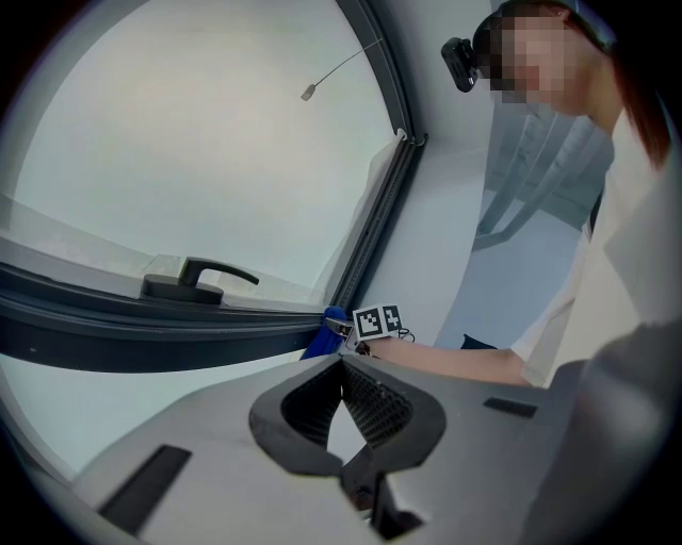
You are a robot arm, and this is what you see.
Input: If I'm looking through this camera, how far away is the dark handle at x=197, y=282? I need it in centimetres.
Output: Maybe 18.9 cm.
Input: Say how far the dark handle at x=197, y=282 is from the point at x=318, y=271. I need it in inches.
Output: Roughly 12.0 in in a straight line.
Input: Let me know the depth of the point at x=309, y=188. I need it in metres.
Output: 0.324 m from the camera.
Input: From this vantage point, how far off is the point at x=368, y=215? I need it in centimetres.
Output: Depth: 50.3 cm.
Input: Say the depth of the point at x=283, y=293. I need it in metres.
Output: The point at x=283, y=293 sits about 0.382 m away.
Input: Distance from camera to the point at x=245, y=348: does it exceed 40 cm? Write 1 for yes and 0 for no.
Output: 0
